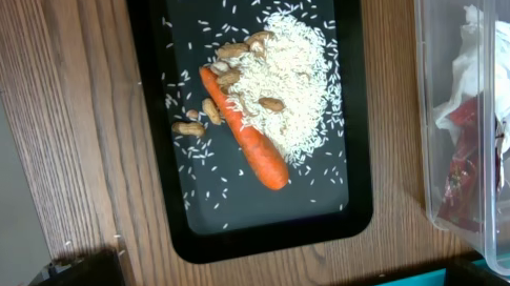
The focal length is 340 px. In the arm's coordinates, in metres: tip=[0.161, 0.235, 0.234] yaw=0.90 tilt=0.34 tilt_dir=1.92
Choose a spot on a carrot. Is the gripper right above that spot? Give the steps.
Carrot: pixel (266, 162)
Going straight down, the gripper lands at: (237, 146)
Gap right in the picture ≈ 0.026 m
Gap up in the picture ≈ -0.013 m
Picture right, in the arm's axes = (cos(yaw), sin(yaw)) = (cos(0.90), sin(0.90)) = (0.622, 0.783)
Picture up, in the arm's axes = (-sin(yaw), cos(yaw)) = (-0.783, 0.622)
Move = gap right · picture right + gap up · picture up = 0.026 · (0.622, 0.783) + (-0.013) · (-0.783, 0.622) = (0.026, 0.012) m
Target = tip + move = (0.161, 0.235) + (0.026, 0.012) = (0.187, 0.247) m
Distance to move = √(0.026² + 0.012²) = 0.029 m
Lined up (within 0.02 m)? 0.029 ≥ 0.02, so no
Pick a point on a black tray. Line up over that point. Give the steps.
Black tray: pixel (264, 220)
Going straight down, the gripper lands at: (237, 146)
Gap right in the picture ≈ 0.027 m
Gap up in the picture ≈ -0.077 m
Picture right, in the arm's axes = (cos(yaw), sin(yaw)) = (cos(0.90), sin(0.90)) = (0.622, 0.783)
Picture up, in the arm's axes = (-sin(yaw), cos(yaw)) = (-0.783, 0.622)
Move = gap right · picture right + gap up · picture up = 0.027 · (0.622, 0.783) + (-0.077) · (-0.783, 0.622) = (0.077, -0.027) m
Target = tip + move = (0.161, 0.235) + (0.077, -0.027) = (0.238, 0.208) m
Distance to move = √(0.077² + (-0.027)²) = 0.082 m
Lined up before moving (within 0.02 m)? 0.082 ≥ 0.02, so no
